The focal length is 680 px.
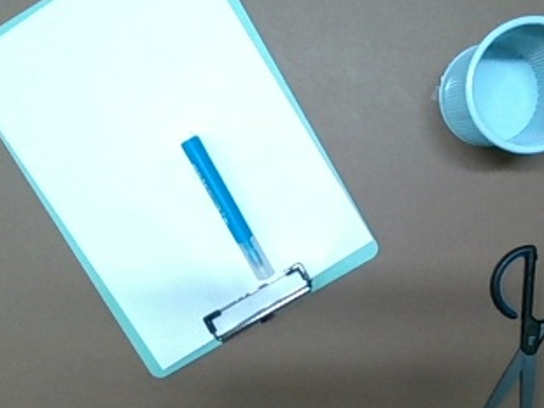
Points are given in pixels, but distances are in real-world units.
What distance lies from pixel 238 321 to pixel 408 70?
0.813ft

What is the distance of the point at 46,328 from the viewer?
579 millimetres

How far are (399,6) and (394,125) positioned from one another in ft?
0.306

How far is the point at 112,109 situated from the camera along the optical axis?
56.6 cm

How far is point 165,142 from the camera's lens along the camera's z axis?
0.565 metres

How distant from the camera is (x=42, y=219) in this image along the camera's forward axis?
1.885 ft

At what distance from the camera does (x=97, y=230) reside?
571 millimetres

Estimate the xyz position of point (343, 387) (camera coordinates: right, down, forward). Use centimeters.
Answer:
(6.2, 16.0, 57.3)

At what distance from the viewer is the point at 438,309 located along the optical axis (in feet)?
1.858

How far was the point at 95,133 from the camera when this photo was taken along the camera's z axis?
1.860 ft

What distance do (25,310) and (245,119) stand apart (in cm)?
24.7

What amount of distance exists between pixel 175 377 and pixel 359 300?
172 mm

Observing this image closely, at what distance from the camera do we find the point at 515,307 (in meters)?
0.563

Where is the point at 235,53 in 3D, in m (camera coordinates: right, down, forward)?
(-0.028, -0.119, 0.560)

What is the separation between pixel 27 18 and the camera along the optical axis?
565 millimetres

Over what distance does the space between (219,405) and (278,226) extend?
0.540ft

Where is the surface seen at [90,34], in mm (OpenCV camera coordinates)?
(-144, -133, 563)

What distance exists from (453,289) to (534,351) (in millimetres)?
89
